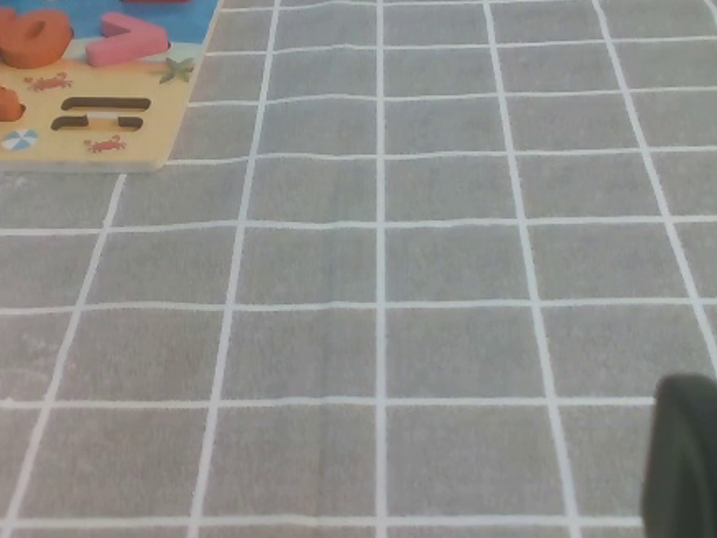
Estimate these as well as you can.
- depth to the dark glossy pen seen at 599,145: Not found.
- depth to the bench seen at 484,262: 328 millimeters.
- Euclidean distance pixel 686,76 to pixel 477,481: 215 millimeters.
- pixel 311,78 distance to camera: 419 millimeters.
